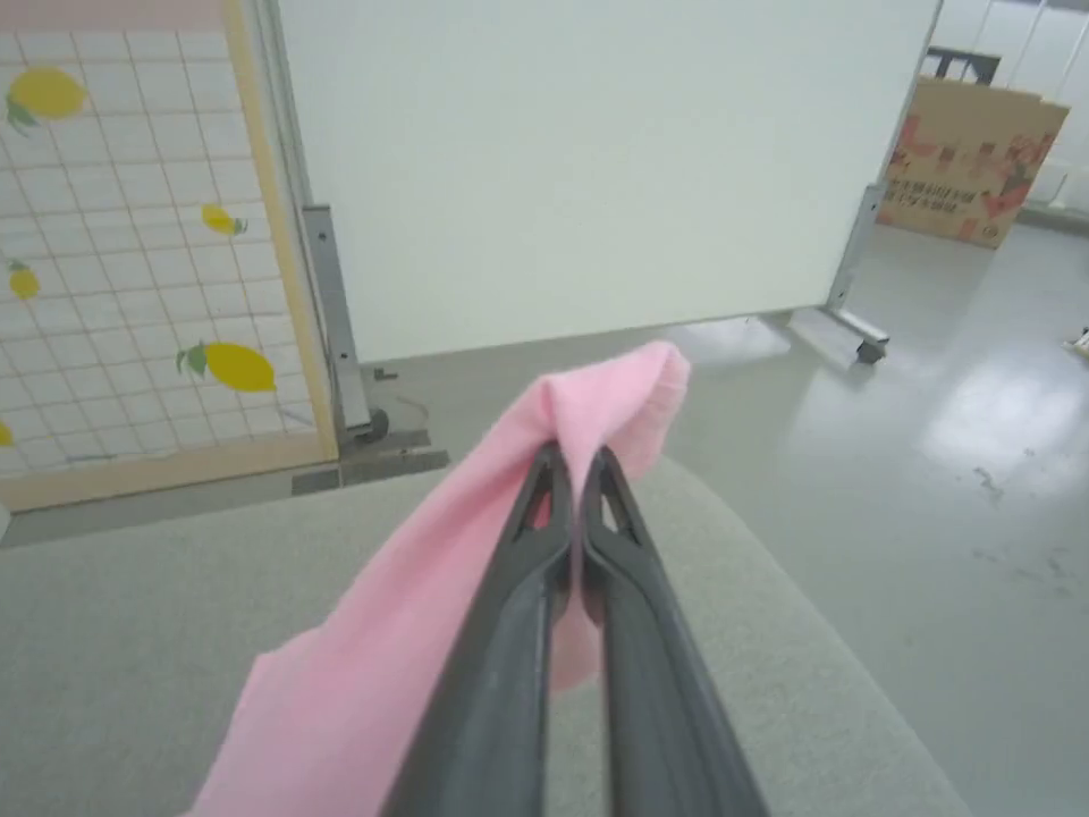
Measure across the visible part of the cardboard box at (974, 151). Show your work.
Physical size: about 50.6 cm
Opposite edges: (956, 238), (989, 87)
Size in the image = sqrt((989 - 956)^2 + (238 - 87)^2) = 155 px
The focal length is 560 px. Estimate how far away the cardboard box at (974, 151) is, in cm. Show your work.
Distance from the camera = focal length * physical size / size in the image = 560 * 50.6 / 155 = 182.8 cm
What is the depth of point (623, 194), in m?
1.017
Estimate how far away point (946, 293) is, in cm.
170.9
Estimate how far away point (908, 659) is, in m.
0.757
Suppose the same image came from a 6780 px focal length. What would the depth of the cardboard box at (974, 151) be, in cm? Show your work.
Distance from the camera = focal length * physical size / size in the image = 6780 * 50.6 / 155 = 2213.3 cm
